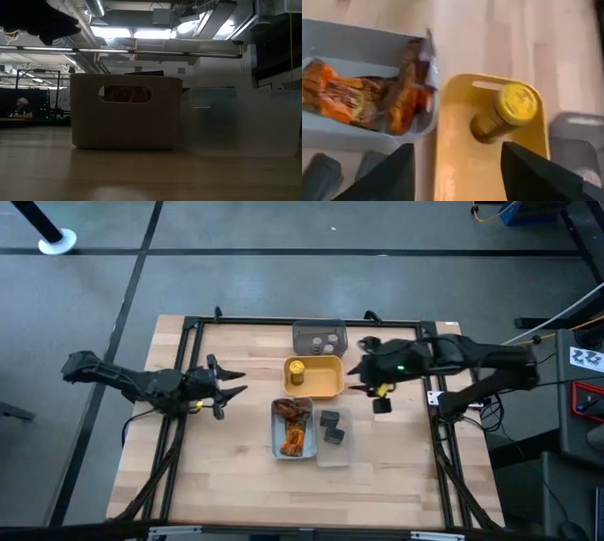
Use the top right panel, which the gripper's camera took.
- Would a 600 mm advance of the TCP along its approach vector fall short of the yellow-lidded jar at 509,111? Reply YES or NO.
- NO
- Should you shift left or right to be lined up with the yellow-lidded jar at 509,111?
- Right
